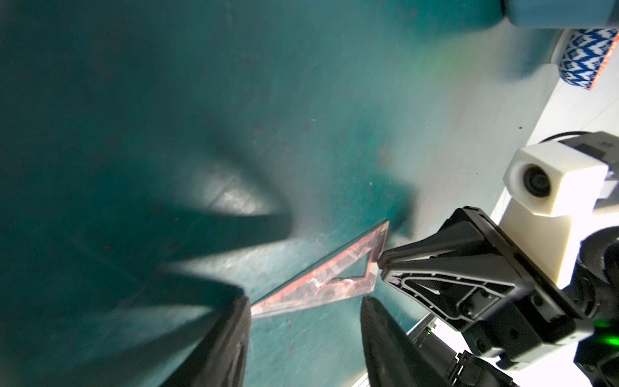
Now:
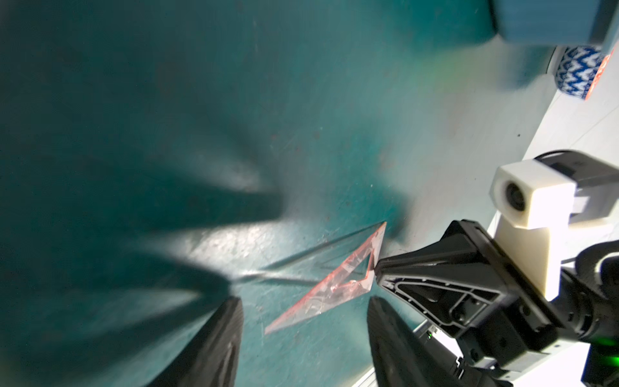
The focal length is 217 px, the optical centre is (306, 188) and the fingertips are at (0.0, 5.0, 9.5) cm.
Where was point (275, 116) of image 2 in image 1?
[256, 105]
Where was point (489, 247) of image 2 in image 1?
[496, 236]
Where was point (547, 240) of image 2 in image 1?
[567, 229]
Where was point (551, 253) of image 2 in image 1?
[569, 243]
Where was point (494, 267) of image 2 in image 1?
[507, 258]
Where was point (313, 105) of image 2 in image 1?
[302, 92]
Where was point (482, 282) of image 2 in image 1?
[496, 275]
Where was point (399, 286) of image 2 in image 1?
[406, 281]
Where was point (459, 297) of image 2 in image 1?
[469, 290]
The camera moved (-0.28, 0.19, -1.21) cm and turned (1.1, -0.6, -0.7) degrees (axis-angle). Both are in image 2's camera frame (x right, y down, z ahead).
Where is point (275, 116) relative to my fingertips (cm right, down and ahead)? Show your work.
Match in image 1: (256, 105)
Lens distortion: small
Without the rotation = (256, 105) rotated by (-1.1, 0.6, 0.7) degrees = (260, 109)
Parallax in x = 260 − 275 = -15 px
Pixels from centre = 260 − 306 = -46 px
Depth = (focal length × move right − pixels from centre × move ahead) / parallax = (217 × (-0.28) − (-46) × (-1.21)) / (-15) = (-60.76 − 55.66) / (-15) = -116.42 / (-15) = 7.8 cm
Right of the camera ≈ -1.1 cm
Down from the camera ≈ -2.4 cm
Offset = (right, down, depth) − fingertips = (-1.1, -2.4, 7.8) − (0.0, 5.0, 9.5) = (-1.1, -7.4, -1.7) cm
Between the fingers? no
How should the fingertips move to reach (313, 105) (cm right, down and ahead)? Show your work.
Match in image 1: (302, 92)
Lens distortion: small
Without the rotation = (302, 92) rotated by (-1.1, 0.6, 0.7) degrees = (305, 97)
Parallax in x = 305 − 313 = -8 px, too small to triangulate
Estimated depth ≈ 8.9 cm
Right of the camera ≈ 0.3 cm
Down from the camera ≈ -3.2 cm
Offset = (right, down, depth) − fingertips = (0.3, -3.2, 8.9) − (0.0, 5.0, 9.5) = (0.3, -8.2, -0.6) cm
Between the fingers? no
